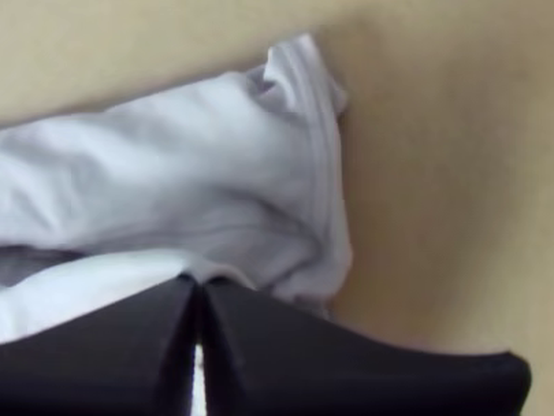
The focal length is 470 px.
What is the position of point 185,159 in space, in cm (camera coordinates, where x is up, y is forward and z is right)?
(2.3, 22.4, -4.4)

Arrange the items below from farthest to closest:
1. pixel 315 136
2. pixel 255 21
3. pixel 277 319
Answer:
1. pixel 255 21
2. pixel 315 136
3. pixel 277 319

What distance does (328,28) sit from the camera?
23.7cm

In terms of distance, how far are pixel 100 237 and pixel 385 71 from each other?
0.170 meters

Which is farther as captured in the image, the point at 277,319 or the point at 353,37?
the point at 353,37

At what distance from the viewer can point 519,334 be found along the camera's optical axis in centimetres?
21.3

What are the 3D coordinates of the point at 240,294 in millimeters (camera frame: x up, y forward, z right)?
(-16, 86, -7)

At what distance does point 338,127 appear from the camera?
23.2cm

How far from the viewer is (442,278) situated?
222 mm

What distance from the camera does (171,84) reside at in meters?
0.250

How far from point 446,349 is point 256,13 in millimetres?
204

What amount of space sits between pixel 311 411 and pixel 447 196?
202mm

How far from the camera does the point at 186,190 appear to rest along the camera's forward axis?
0.224 meters

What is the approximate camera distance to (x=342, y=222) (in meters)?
0.218

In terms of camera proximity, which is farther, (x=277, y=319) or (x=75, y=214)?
(x=75, y=214)

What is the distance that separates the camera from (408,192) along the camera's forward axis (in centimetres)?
22.6

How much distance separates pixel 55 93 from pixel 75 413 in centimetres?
27.3

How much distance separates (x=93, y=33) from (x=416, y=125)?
19.8cm

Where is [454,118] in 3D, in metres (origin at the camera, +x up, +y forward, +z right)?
(0.043, 0.224, 0.091)

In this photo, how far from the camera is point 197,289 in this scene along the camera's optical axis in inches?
3.75

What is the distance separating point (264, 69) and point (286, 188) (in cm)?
6.2

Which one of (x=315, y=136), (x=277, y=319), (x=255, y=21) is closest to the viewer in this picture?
(x=277, y=319)
